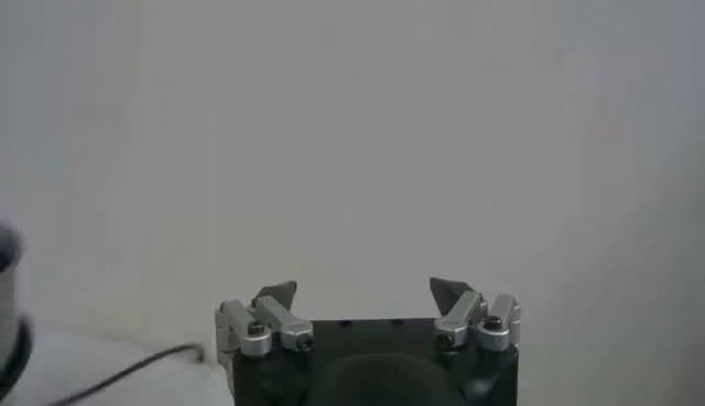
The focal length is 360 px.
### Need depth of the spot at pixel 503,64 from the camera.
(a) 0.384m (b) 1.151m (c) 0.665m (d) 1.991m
a

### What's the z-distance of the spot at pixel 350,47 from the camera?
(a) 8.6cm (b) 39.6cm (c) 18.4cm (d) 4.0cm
b

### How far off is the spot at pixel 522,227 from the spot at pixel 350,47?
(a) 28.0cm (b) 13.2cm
a

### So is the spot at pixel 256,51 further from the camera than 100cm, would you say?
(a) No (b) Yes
a

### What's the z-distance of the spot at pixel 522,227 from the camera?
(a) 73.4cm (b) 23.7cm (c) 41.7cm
c

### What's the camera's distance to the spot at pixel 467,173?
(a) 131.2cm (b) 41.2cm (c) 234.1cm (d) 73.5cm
b

